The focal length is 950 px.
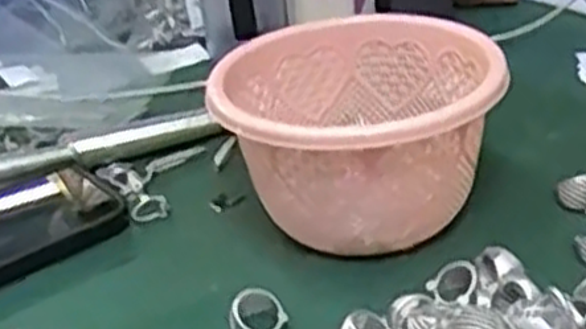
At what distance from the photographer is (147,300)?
1.545 ft

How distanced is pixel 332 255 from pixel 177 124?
7.01 inches

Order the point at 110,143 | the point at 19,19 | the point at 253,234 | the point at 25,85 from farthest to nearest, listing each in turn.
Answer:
the point at 19,19 → the point at 25,85 → the point at 110,143 → the point at 253,234

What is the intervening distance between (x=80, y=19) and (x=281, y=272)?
415 mm

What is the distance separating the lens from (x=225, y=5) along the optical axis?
69.7cm

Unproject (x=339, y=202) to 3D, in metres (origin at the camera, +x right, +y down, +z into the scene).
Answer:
(0.023, 0.019, 0.461)

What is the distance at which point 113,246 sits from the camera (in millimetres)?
525

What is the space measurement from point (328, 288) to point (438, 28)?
157 mm

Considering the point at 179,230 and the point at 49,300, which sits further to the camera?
the point at 179,230

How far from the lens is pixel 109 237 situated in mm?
529

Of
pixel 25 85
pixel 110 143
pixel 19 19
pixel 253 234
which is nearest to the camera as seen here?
pixel 253 234

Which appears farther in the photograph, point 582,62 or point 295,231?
point 582,62

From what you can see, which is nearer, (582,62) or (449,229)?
(449,229)

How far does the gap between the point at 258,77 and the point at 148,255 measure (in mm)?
114

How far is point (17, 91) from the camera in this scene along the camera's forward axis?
74.9cm

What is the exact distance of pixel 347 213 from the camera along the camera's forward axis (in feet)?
1.529

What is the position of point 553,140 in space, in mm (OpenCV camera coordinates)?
(155, -14, 553)

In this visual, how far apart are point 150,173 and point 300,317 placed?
163 mm

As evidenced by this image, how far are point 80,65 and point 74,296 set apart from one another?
34.5 centimetres

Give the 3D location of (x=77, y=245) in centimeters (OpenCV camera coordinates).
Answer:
(-11.5, 4.3, 51.7)

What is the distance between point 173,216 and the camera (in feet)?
1.808

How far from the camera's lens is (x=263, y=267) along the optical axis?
49.9 cm

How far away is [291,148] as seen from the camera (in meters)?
0.438
